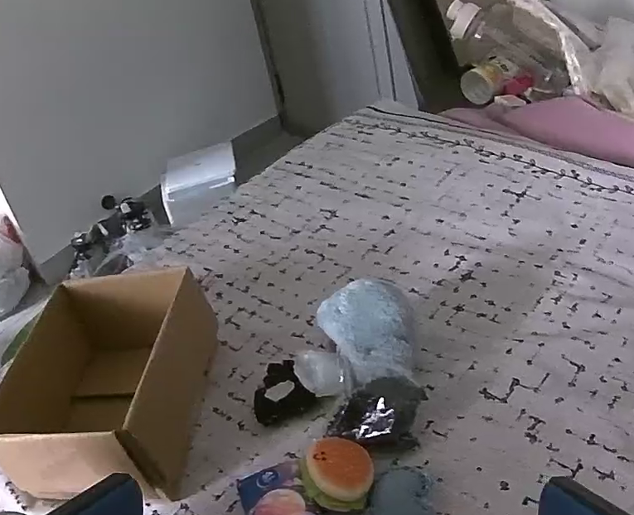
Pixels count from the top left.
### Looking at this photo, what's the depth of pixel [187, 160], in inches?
66 in

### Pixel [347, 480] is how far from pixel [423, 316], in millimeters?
206 mm

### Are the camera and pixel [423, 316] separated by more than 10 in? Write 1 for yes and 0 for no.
1

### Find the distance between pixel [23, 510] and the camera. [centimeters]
47 cm

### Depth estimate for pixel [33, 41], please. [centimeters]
136 cm

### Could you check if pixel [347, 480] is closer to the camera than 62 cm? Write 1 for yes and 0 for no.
1

